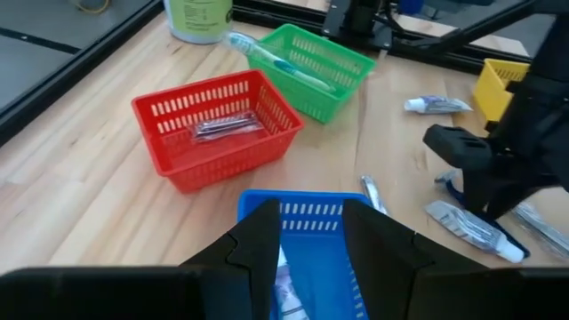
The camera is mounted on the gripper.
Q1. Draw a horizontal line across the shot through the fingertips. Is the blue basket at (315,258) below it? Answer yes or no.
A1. yes

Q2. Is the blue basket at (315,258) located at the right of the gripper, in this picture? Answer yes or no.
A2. yes

